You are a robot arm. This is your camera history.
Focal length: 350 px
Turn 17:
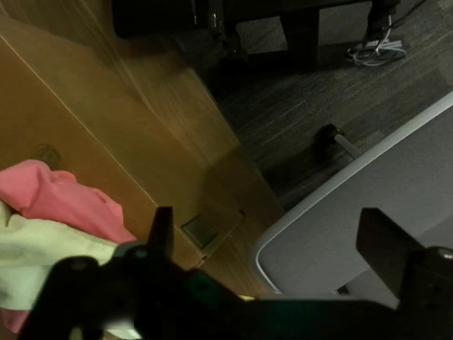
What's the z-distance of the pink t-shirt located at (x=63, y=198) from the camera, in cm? 36.2
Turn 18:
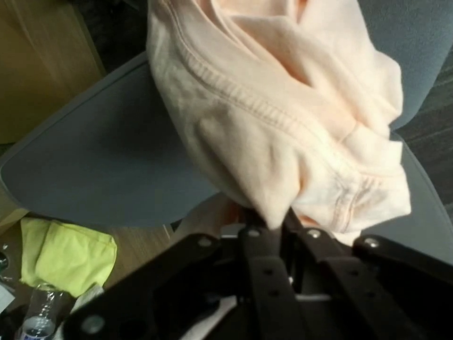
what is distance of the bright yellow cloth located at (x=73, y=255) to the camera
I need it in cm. 69.7
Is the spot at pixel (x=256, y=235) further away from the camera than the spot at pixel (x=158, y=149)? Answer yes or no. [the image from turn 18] no
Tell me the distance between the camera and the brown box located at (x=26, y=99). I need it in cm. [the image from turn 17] 43.5
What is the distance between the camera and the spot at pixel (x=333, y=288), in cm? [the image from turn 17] 32.1
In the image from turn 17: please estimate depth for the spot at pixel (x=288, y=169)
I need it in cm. 136.9
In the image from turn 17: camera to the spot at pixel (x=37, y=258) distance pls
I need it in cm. 34.7
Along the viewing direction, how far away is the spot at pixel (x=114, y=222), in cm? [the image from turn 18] 43.8
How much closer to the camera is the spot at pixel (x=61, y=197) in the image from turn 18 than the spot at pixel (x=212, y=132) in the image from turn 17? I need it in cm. 31.5
